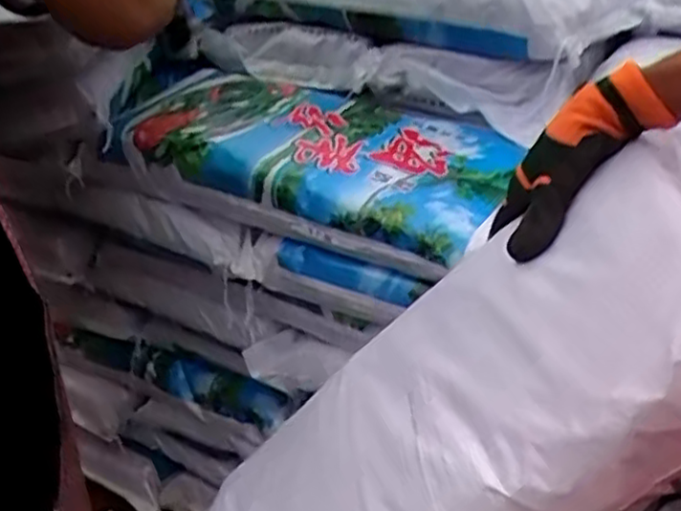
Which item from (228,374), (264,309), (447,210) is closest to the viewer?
(447,210)

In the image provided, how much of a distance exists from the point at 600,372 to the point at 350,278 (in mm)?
380

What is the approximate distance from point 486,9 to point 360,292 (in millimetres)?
345

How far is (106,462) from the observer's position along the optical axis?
1175 mm

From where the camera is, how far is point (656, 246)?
43.4cm

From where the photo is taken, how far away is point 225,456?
43.56 inches

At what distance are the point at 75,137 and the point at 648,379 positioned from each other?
0.71 m

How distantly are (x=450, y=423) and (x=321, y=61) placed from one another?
601 mm

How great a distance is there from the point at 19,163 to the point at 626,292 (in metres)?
0.72

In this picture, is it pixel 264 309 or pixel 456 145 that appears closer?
pixel 456 145

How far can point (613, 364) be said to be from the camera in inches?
15.85

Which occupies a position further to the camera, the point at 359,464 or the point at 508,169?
the point at 508,169

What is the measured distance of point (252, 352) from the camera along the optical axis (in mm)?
911

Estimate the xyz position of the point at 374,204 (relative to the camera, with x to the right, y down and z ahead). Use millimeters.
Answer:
(34, -50, 709)

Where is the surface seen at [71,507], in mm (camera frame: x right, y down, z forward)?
(-360, 337, 960)

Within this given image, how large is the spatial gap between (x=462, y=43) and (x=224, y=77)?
0.33m

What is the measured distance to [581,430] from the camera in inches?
15.74

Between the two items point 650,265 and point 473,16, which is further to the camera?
point 473,16

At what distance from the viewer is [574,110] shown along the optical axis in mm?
516

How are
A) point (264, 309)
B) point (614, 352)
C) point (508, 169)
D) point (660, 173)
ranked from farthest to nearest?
point (264, 309)
point (508, 169)
point (660, 173)
point (614, 352)

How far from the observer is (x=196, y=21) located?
3.348 ft

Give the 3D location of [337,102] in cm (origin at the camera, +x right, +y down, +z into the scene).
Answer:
(-0.4, -19.1, 90.0)

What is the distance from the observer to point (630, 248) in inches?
17.72
